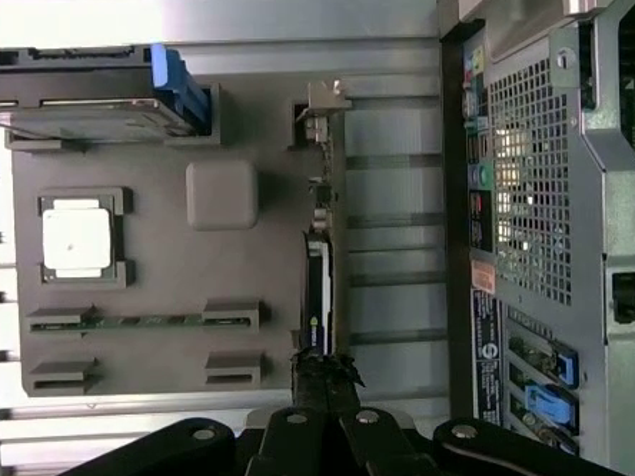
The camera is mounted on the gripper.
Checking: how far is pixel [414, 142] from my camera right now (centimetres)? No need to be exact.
38 centimetres

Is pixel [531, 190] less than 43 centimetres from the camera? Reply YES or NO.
YES

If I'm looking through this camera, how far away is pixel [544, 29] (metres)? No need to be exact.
0.25 metres

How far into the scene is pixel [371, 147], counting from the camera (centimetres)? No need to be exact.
38 centimetres

